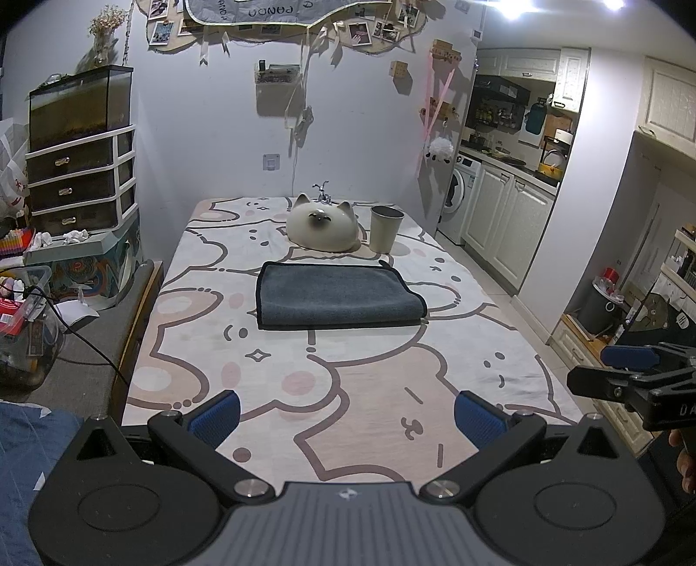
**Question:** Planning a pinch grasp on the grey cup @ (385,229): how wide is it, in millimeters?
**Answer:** approx. 67 millimeters

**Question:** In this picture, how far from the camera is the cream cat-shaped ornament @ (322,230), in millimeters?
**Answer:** approx. 728 millimeters

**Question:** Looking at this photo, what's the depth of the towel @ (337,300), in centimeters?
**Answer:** approx. 58.9 centimeters

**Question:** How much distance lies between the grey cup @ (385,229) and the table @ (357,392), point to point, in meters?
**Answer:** approx. 0.448 meters

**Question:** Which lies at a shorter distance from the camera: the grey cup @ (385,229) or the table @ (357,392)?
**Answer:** the table

